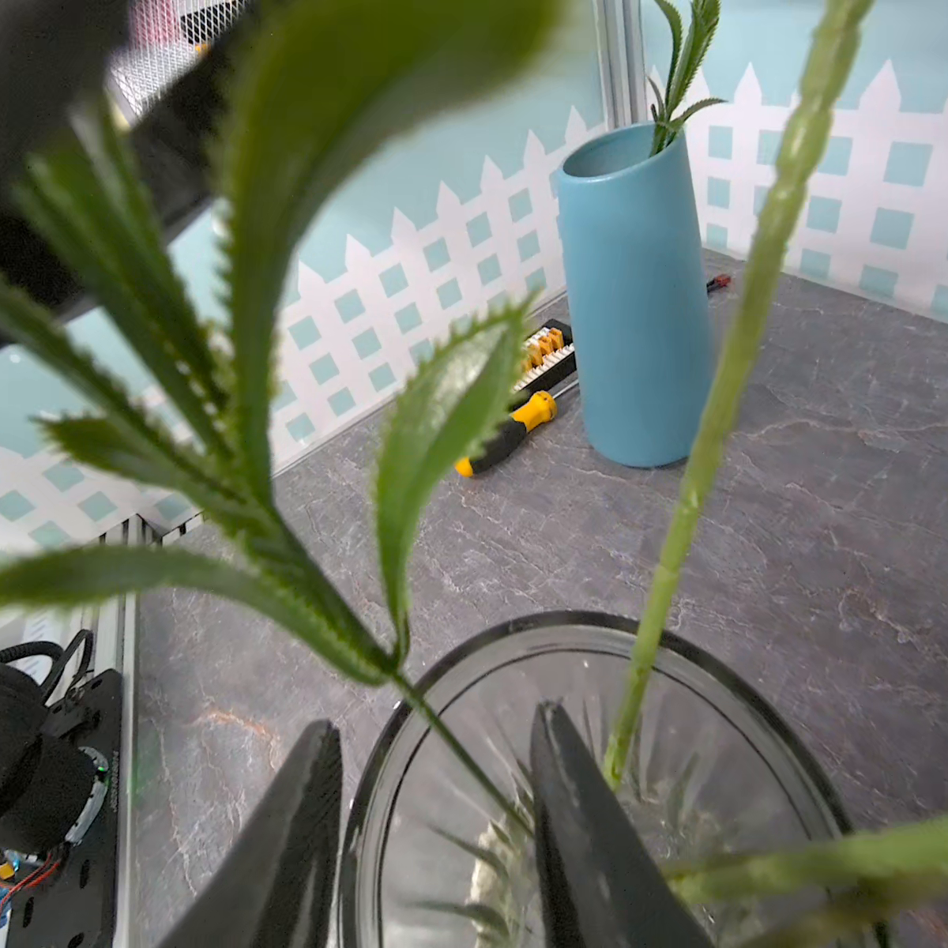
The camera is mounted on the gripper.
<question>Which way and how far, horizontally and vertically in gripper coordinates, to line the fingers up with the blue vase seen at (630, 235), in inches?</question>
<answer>right 4.7 inches, then up 2.3 inches</answer>
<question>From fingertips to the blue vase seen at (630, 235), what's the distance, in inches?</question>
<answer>roughly 12.1 inches</answer>
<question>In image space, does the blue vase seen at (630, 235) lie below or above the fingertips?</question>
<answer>above</answer>
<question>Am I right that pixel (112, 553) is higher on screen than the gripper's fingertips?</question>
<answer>yes</answer>
